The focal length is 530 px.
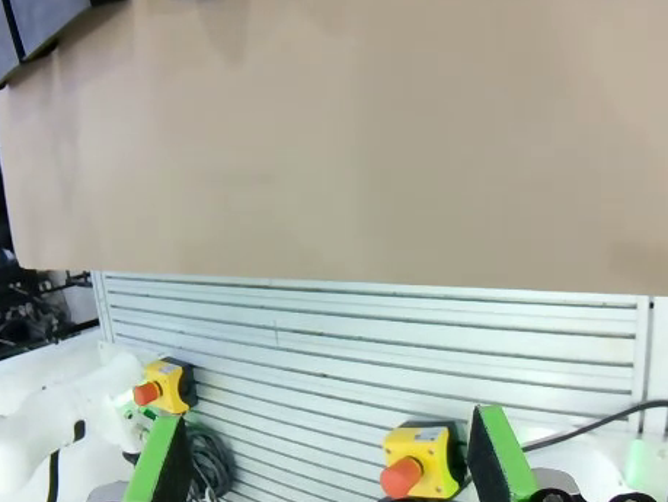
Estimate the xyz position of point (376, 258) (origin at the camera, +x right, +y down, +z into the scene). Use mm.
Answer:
(37, 6, 457)

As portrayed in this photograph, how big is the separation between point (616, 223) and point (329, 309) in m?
0.412

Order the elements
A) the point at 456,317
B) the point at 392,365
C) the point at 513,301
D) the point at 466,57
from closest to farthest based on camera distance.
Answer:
the point at 466,57 < the point at 513,301 < the point at 456,317 < the point at 392,365

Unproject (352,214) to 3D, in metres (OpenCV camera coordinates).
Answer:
(0.017, -0.032, 0.463)

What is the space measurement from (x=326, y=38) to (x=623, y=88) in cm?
25.2

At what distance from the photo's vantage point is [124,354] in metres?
0.991

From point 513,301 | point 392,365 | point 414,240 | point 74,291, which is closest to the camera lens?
point 414,240

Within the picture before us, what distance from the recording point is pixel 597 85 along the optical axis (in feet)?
1.057

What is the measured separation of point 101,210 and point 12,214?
0.385m

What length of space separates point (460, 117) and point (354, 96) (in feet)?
0.321

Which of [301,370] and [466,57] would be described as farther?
[301,370]

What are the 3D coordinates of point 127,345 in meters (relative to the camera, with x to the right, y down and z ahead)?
(-0.421, 0.191, 1.010)

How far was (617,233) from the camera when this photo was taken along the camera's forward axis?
0.335 meters

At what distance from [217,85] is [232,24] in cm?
6.7

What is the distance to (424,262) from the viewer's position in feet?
1.412

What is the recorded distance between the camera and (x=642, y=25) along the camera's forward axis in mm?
293

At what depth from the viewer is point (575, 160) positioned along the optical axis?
1.126ft

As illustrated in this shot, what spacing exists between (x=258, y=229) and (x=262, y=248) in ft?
0.065

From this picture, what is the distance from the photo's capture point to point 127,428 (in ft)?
2.978

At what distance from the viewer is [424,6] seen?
385 millimetres

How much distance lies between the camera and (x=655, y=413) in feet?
1.477

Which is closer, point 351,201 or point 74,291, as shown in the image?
point 351,201

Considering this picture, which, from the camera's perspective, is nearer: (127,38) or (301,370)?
(127,38)
